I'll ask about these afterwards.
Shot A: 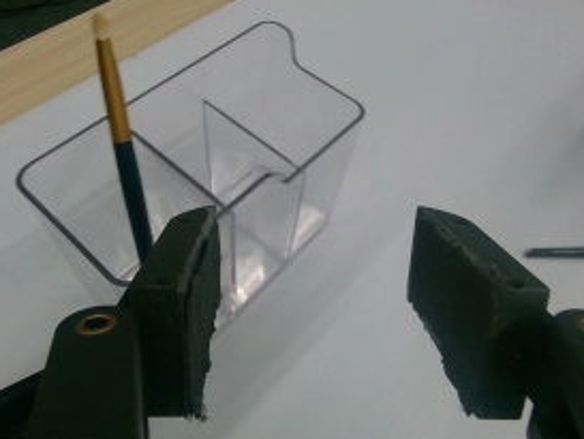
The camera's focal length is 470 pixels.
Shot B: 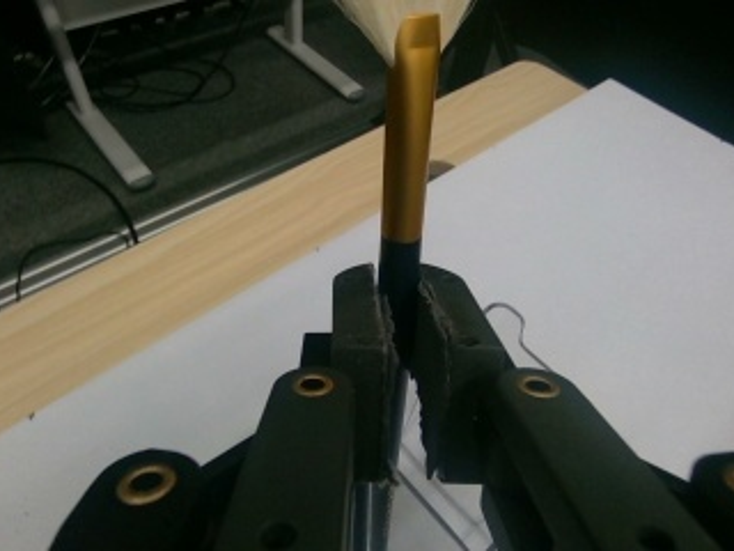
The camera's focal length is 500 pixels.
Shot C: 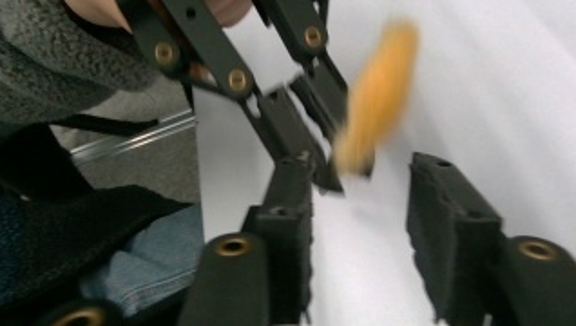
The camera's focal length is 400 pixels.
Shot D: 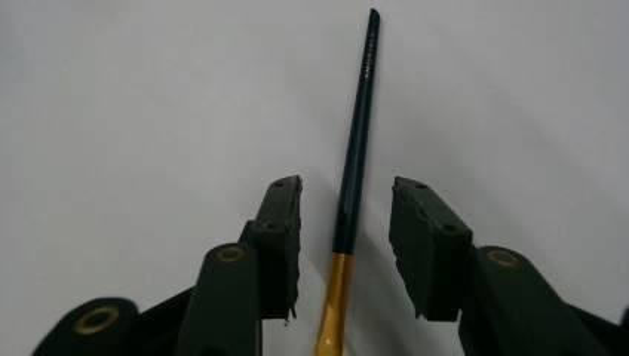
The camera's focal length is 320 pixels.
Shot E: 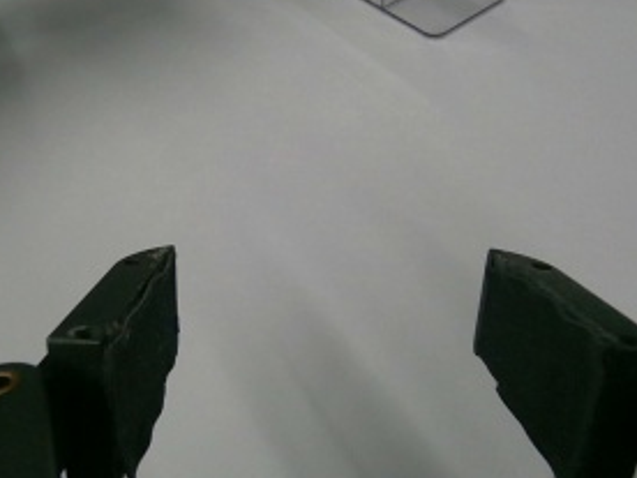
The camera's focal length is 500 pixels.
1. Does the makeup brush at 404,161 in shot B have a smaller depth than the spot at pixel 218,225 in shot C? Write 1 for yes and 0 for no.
1
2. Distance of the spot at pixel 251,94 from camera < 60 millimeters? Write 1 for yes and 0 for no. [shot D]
0
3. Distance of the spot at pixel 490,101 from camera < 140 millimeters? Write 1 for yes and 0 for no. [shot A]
0
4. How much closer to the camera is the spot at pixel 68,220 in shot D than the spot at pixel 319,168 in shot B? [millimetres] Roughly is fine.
313
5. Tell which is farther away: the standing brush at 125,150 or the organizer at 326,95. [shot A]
organizer
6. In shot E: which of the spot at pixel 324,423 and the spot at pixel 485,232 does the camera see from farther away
spot at pixel 485,232
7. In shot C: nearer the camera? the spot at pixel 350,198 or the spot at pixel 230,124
spot at pixel 350,198
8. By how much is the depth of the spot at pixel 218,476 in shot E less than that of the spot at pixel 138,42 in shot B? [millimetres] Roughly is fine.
1515
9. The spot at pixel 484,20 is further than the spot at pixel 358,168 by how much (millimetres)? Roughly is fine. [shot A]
105
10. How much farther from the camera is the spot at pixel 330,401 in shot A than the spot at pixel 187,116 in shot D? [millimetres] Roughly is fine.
80
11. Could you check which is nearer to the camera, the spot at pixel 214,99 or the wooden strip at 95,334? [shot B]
wooden strip at 95,334
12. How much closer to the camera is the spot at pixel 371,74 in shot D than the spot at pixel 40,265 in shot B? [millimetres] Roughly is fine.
990
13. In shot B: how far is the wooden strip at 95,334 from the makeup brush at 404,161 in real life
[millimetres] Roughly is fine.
306
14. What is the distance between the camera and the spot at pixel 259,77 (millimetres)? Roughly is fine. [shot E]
275
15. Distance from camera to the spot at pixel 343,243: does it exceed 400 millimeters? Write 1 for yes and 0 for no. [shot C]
0
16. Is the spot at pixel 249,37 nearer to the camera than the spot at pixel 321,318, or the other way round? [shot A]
spot at pixel 249,37
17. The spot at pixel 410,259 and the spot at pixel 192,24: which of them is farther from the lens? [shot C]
spot at pixel 410,259
